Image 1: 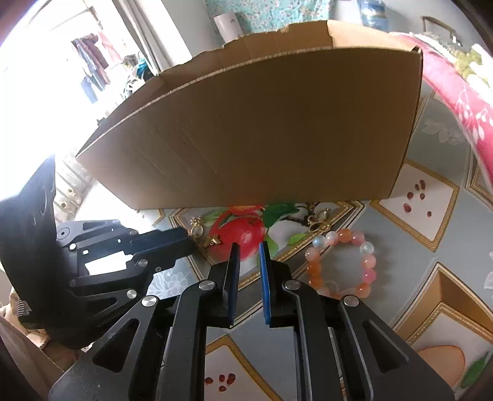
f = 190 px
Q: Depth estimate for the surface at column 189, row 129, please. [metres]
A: 0.093 m
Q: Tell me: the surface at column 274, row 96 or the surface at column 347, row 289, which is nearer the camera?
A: the surface at column 274, row 96
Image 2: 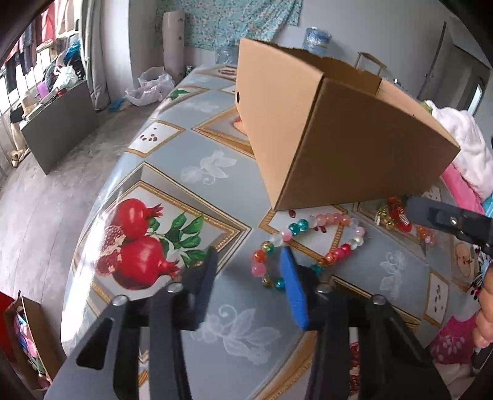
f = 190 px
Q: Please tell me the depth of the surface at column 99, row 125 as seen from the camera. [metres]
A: 0.953 m
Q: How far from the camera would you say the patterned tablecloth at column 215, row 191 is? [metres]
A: 0.162 m
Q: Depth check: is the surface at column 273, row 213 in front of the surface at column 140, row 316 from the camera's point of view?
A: nope
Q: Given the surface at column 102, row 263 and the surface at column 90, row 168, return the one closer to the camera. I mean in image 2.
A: the surface at column 102, row 263
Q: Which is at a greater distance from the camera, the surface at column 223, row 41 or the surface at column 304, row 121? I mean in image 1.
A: the surface at column 223, row 41
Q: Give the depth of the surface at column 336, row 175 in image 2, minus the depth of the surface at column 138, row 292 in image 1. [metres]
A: 0.033 m
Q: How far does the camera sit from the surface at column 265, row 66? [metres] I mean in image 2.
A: 0.124 m
